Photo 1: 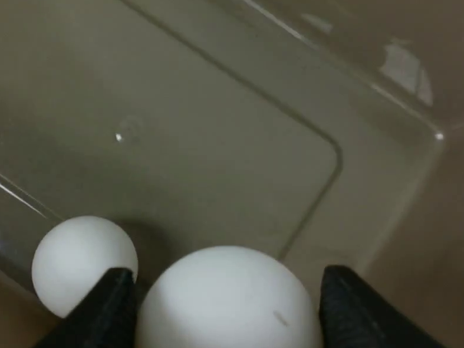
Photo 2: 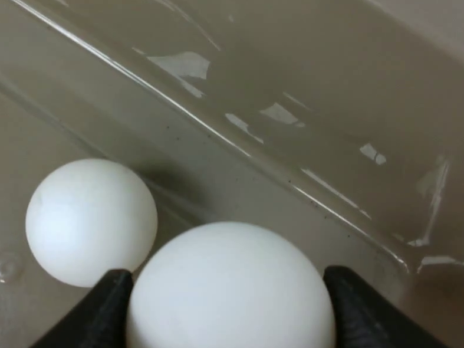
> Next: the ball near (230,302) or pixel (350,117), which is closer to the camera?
I'd say the ball near (230,302).
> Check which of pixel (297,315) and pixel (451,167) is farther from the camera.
Pixel (451,167) is the more distant one.
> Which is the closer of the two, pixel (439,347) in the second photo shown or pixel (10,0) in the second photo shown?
Pixel (439,347) in the second photo shown is closest.
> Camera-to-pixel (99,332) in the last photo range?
Depth: 3.5 inches.
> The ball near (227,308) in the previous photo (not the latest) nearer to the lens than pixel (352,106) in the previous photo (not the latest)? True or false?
true
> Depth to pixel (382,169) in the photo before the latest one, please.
Somewhere near 9.5 inches.
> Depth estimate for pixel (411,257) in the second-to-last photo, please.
8.5 inches from the camera.
